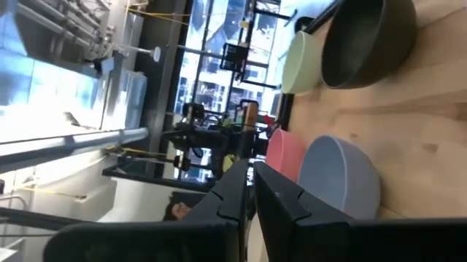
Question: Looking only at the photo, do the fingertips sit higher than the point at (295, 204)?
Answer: Yes.

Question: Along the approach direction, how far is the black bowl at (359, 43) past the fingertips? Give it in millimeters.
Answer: Approx. 302 mm.

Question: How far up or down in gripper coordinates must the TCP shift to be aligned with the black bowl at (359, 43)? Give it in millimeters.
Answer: Move the gripper 55 mm up.

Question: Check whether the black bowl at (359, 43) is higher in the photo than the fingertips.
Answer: Yes.

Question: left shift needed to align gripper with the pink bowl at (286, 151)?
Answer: No

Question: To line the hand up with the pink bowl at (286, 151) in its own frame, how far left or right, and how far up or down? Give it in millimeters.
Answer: It's 110 mm right and 176 mm down in the gripper's frame.

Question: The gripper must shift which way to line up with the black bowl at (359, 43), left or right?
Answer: Right, judging by the image.

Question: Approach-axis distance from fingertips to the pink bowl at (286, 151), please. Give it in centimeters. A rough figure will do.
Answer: The pink bowl at (286, 151) is 39 cm ahead.

